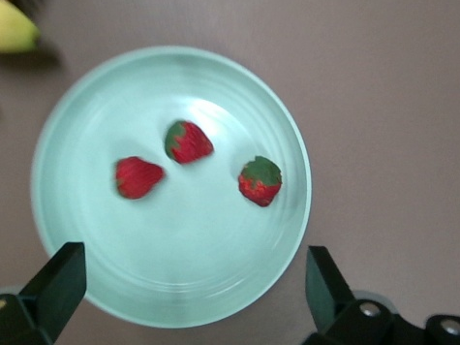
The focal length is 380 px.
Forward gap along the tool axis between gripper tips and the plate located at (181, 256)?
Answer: The fingertips would come level with the plate after a forward move of 11.5 cm.
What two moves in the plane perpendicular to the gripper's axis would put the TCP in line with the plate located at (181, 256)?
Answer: Aligning the claw with the plate located at (181, 256) in the end effector's frame takes 1.9 cm left and 4.8 cm down.
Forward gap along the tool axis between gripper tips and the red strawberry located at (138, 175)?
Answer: The fingertips would come level with the red strawberry located at (138, 175) after a forward move of 10.4 cm.
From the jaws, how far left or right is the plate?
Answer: The horizontal offset in the image from the tool tip to the plate is 1.9 cm left.
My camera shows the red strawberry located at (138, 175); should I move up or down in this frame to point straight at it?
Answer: Judging by the wrist camera, the tool tip reaches alignment with the red strawberry located at (138, 175) by moving up.
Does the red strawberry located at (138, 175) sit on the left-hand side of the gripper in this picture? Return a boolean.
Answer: true
